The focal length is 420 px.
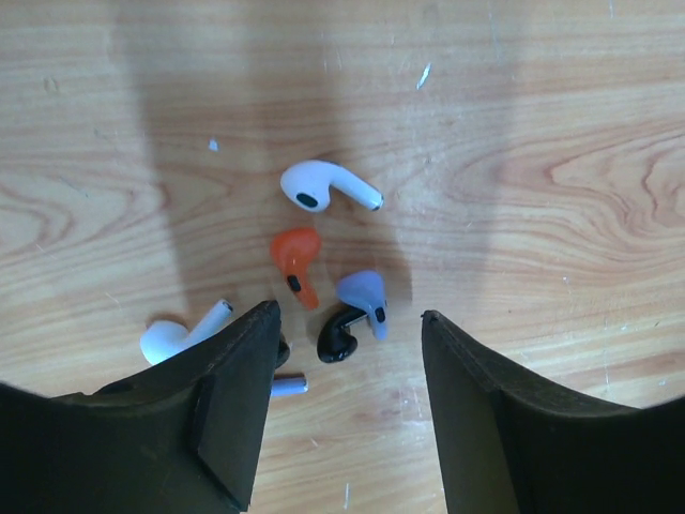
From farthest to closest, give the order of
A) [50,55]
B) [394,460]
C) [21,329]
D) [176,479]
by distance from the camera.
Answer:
[394,460] > [21,329] > [50,55] > [176,479]

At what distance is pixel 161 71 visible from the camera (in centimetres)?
10.9

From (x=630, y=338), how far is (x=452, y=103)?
0.487 ft

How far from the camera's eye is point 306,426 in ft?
0.604

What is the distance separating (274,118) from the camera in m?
0.119

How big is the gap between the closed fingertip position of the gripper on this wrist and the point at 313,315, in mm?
14

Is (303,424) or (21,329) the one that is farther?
(303,424)

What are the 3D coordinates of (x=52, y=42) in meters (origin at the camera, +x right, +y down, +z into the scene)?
(-0.073, -0.054, 0.102)

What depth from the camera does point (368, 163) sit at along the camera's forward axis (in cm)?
13.1

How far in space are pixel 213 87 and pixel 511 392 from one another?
104 millimetres

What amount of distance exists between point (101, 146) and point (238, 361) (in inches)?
2.84

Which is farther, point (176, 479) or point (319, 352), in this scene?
point (319, 352)

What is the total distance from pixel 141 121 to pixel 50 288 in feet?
0.209

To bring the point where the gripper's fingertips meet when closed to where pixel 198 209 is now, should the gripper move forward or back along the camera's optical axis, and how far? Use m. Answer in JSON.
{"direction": "back", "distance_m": 0.021}

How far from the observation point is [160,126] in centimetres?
11.5

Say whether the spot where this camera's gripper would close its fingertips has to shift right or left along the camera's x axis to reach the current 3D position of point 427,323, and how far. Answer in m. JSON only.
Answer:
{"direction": "right", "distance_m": 0.025}

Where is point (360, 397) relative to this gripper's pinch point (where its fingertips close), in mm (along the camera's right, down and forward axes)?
(6, 41, 32)

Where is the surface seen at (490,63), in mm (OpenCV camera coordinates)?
(42, -58, 122)

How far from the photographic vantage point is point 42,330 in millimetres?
139

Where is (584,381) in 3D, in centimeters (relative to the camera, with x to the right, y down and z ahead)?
(11.6, 5.9, 20.3)

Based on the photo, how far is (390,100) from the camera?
12.3cm

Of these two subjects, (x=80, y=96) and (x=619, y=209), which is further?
(x=619, y=209)

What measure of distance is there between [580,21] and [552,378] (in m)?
0.151

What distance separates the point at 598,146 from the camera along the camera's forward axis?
0.466 ft

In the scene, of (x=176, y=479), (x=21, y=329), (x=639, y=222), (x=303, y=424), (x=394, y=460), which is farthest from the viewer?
(x=394, y=460)

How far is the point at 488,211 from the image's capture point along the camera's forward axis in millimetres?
147
